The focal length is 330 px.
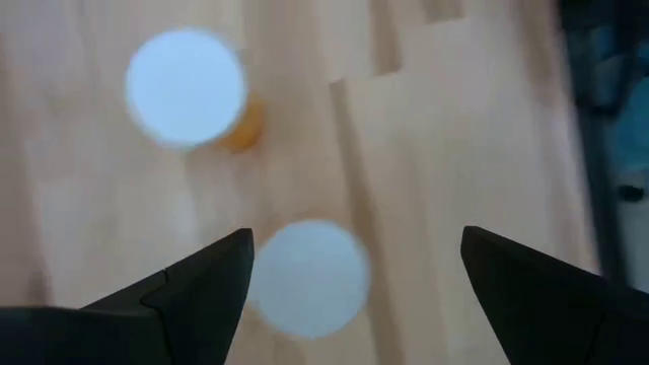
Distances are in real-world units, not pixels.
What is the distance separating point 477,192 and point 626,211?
9.6 cm

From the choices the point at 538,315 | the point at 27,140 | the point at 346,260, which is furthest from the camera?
the point at 27,140

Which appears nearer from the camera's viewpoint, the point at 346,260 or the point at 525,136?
the point at 346,260

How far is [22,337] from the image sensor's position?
36 mm

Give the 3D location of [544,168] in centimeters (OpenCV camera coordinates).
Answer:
(13.3, -1.1, 20.1)

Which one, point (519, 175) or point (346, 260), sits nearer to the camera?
point (346, 260)

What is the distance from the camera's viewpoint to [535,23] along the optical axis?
20.0 cm

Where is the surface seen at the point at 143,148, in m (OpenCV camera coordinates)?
(-0.107, -0.022, 0.190)

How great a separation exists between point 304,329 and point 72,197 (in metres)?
0.160

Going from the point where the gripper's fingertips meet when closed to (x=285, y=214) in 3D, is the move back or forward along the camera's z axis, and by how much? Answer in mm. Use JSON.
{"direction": "forward", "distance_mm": 84}

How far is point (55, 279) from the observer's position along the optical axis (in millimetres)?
187

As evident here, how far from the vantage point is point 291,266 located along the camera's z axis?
0.123 meters

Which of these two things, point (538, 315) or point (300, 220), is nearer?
point (538, 315)

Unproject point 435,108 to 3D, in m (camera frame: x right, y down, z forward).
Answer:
(0.065, -0.047, 0.198)

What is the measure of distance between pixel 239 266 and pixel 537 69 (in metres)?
0.211

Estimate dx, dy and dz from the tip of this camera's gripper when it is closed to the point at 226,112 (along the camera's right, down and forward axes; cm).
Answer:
(-4.9, -4.8, 1.6)

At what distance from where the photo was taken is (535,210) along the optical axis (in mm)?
200

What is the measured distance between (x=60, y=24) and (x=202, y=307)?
21.0 cm

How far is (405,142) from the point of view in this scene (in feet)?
0.646

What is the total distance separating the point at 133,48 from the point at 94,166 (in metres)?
0.073

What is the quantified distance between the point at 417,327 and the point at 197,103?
0.172 meters

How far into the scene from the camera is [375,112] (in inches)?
7.72

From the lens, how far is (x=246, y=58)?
0.193 metres

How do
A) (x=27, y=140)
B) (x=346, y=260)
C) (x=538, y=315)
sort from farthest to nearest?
(x=27, y=140)
(x=346, y=260)
(x=538, y=315)

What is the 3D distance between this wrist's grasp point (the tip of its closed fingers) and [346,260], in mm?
19

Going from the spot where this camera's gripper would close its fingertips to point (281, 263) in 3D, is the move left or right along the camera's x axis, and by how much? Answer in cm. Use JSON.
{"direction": "left", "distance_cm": 2.7}

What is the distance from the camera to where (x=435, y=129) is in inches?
7.79
